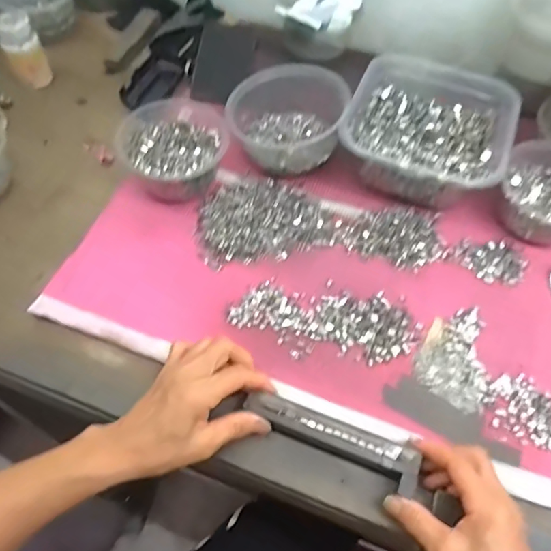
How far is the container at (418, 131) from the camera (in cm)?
55.7
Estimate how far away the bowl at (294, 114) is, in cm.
56.9
